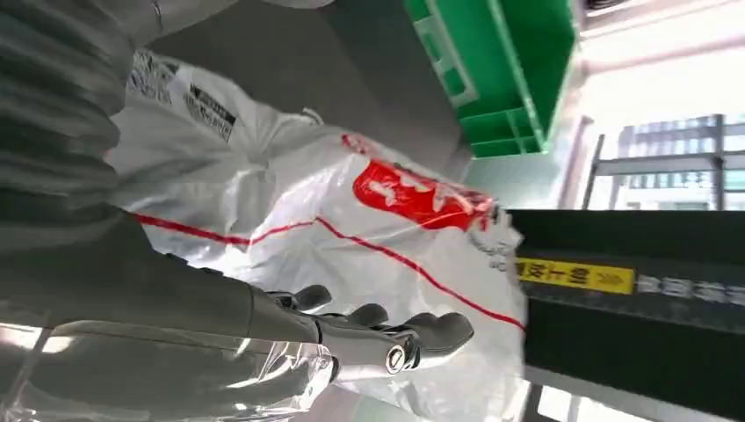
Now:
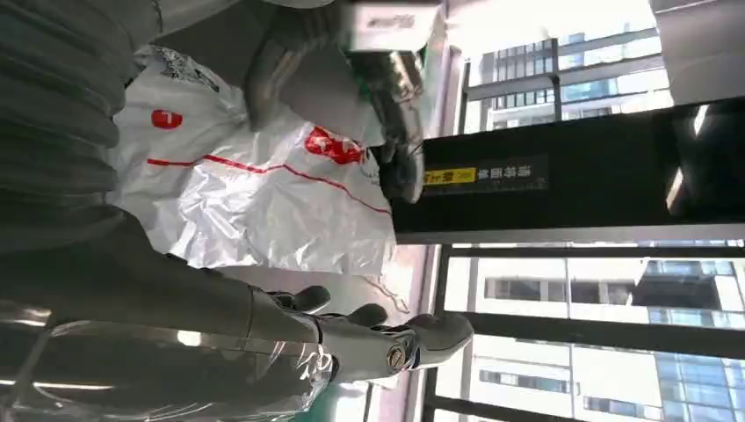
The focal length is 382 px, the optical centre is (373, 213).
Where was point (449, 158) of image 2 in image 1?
[580, 245]
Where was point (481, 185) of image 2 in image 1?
[645, 303]
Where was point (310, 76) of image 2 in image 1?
[393, 106]
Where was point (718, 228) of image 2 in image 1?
out of view
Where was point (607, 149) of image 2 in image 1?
out of view
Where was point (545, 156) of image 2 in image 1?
out of view
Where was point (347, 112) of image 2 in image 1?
[439, 161]
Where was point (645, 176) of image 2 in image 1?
out of view
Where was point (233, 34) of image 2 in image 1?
[278, 28]
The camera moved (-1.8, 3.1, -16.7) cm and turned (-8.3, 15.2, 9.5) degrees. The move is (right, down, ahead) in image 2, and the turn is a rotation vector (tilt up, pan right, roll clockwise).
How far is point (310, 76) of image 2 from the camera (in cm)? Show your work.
In image 1: (393, 106)
Lens distortion: small
With the camera's turn undone = (393, 106) rotated by (8.3, -15.2, -9.5) degrees = (264, 46)
Disparity in x = 264 - 310 = -46 px
Pixels from centre = 264 - 373 = -109 px
Depth = (focal length * move right - pixels from centre * move ahead) / disparity = (382 * (-1.8) - (-109) * (-16.7)) / (-46) = (-687.6 - 1820.3) / (-46) = -2507.9 / (-46) = 54.5 cm
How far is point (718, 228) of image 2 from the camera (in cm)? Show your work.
In image 1: out of view, so can't triangulate
Estimated depth ~ 36.1 cm
